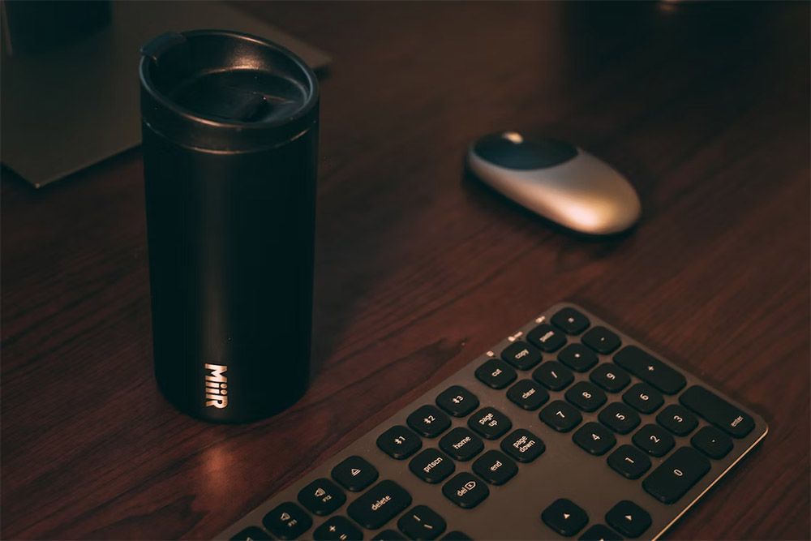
**Is the computer mouse seen at (556,182) nearer the camera than the keyboard key seen at (717,411), or is it the reverse?**
the keyboard key

**Estimate the distance from the camera to the tumbler lid seen at (225,90). I need it in centimeters. Round it.**
55 cm

**Compare the point at (392,399) with the black mouse top seen at (523,151): which one is closer to the camera?**
the point at (392,399)

**Is the separation between the point at (767,39) and the camera under 200 cm?**
yes

